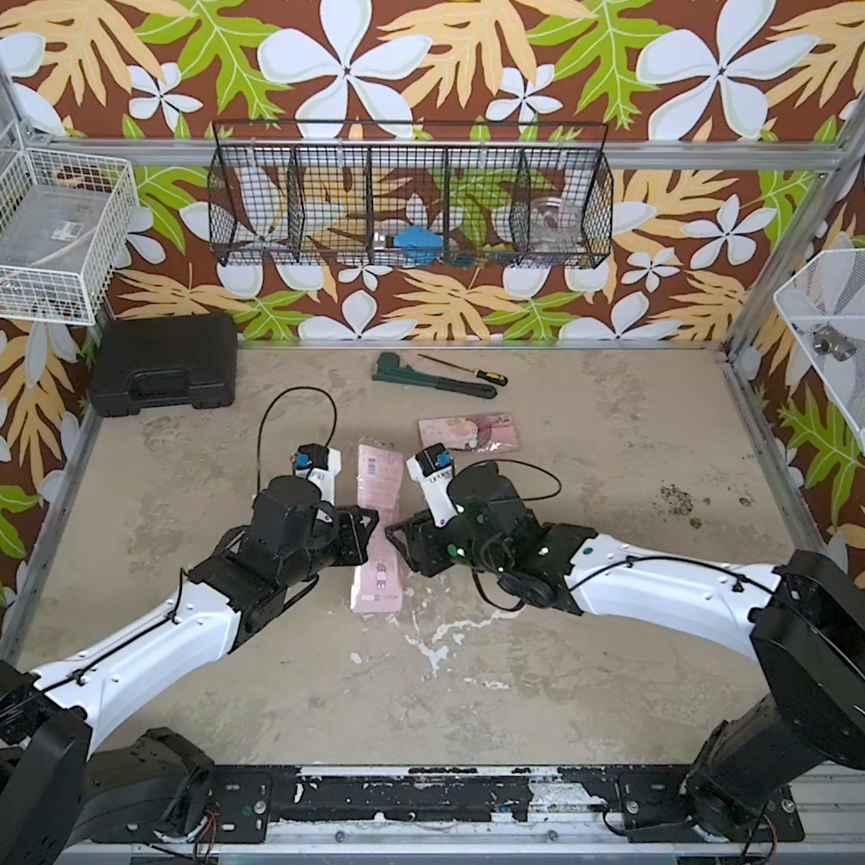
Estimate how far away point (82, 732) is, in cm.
42.6
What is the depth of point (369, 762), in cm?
79.3
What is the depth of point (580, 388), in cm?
117.5
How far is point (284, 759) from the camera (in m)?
0.796
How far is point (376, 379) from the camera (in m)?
1.172
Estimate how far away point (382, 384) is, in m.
1.172
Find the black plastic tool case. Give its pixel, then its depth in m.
(153, 361), 1.196 m
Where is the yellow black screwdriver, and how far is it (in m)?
(489, 376), 1.172 m
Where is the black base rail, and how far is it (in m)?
(177, 811), 0.650 m
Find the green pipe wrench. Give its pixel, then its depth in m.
(388, 367), 1.182 m
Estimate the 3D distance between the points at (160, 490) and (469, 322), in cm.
62.8
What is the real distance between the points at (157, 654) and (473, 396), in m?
0.743
